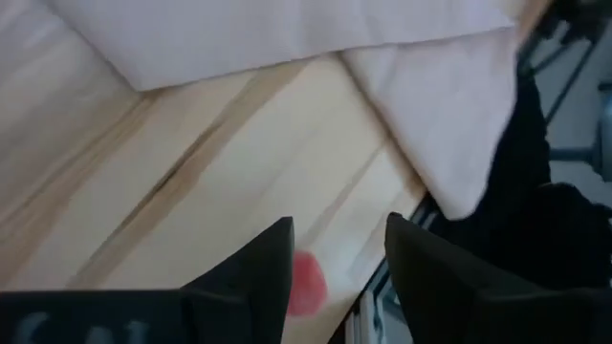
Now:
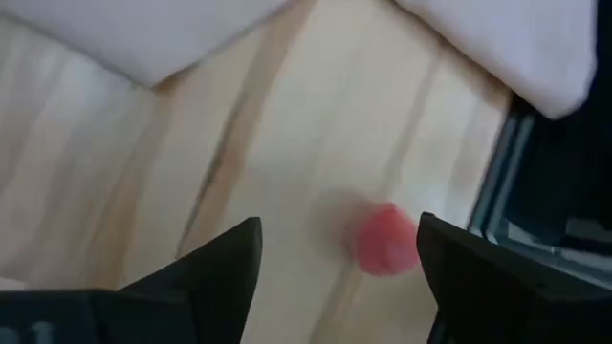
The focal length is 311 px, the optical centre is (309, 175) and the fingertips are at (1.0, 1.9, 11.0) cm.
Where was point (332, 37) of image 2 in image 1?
[306, 102]
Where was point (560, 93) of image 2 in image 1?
[460, 203]
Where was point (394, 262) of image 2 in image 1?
[300, 305]
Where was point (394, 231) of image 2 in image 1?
[306, 280]
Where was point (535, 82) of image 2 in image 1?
[445, 190]
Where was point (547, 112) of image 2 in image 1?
[448, 215]
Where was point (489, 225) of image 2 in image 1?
[380, 292]
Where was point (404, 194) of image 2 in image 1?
[322, 249]
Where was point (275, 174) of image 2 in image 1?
[221, 199]
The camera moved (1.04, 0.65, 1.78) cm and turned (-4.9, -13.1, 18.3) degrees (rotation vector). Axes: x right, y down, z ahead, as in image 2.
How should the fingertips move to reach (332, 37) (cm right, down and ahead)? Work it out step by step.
Match in image 1: (306, 102)
Lens distortion: small
With the camera's turn undone = (306, 102) rotated by (4.9, 13.1, -18.3) degrees = (349, 66)
Shift in y = 66 - 37 = 29 px
Pixels from centre = 66 - 175 = -109 px
Depth = (focal length * move down - pixels from centre * move ahead) / shift = (311 * 0.65 - (-109) * 1.78) / 29 = (202.15 - (-194.02)) / 29 = 396.17 / 29 = 13.7 cm
Right of the camera = (x - centre x) * depth / focal length = (332 - 309) * 13.7 / 311 = 1.0 cm
Down from the camera = (y - centre y) * depth / focal length = (37 - 175) * 13.7 / 311 = -6.1 cm
From the fingertips = (right, down, depth) - fingertips = (1.0, -6.1, 13.7) - (1.0, 1.9, 11.0) = (0.0, -8.0, 2.7) cm
Would closing now pinch that exact spot? no
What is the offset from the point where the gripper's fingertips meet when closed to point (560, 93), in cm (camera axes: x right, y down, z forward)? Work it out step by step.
Match in image 1: (460, 203)
Lens distortion: small
With the camera's turn undone = (460, 203) rotated by (4.9, 13.1, -18.3) degrees = (557, 110)
Shift in y = 110 - 93 = 17 px
Pixels from centre = 110 - 175 = -65 px
Depth = (focal length * move down - pixels from centre * move ahead) / shift = (311 * 0.65 - (-65) * 1.78) / 17 = (202.15 - (-115.7)) / 17 = 317.85 / 17 = 18.7 cm
Right of the camera ≈ 15.4 cm
Down from the camera ≈ -5.0 cm
From the fingertips = (right, down, depth) - fingertips = (15.4, -5.0, 18.7) - (1.0, 1.9, 11.0) = (14.4, -6.9, 7.7) cm
Would closing now pinch that exact spot? no
